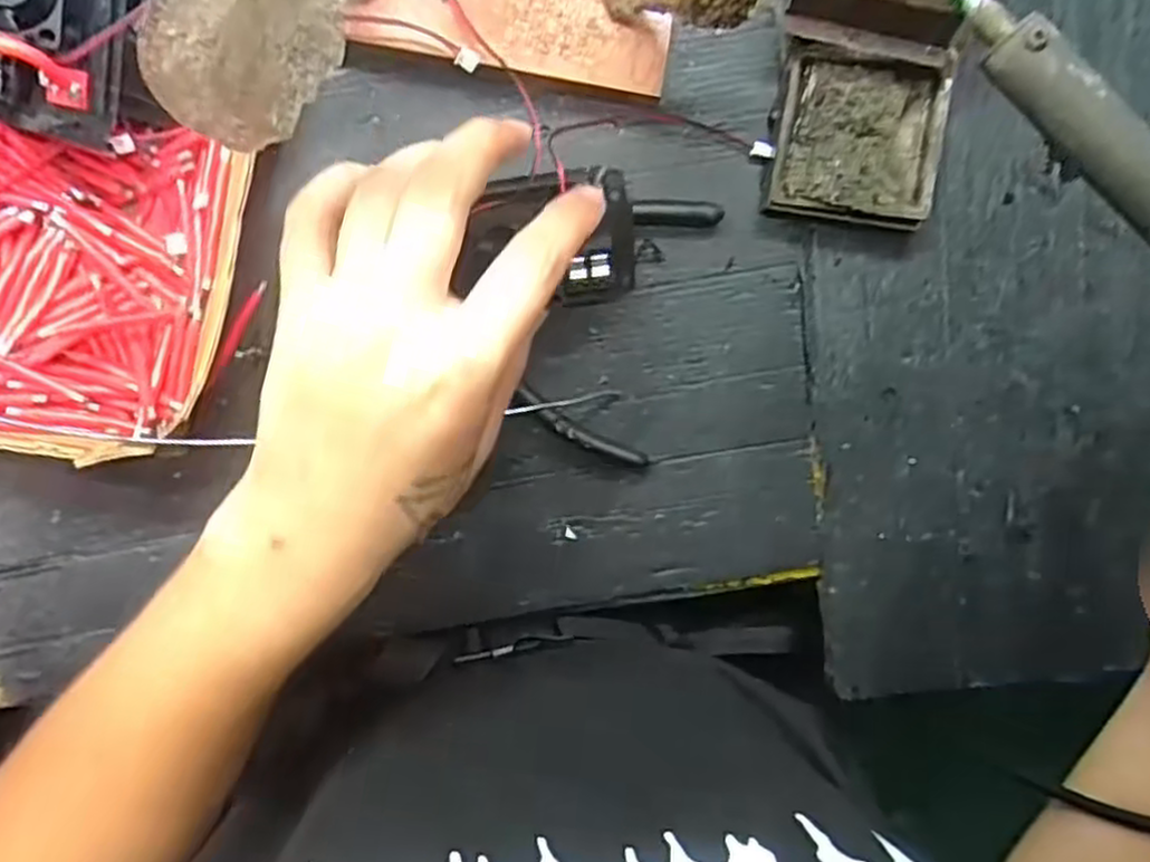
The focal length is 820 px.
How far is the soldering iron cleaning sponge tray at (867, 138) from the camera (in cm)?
37.0
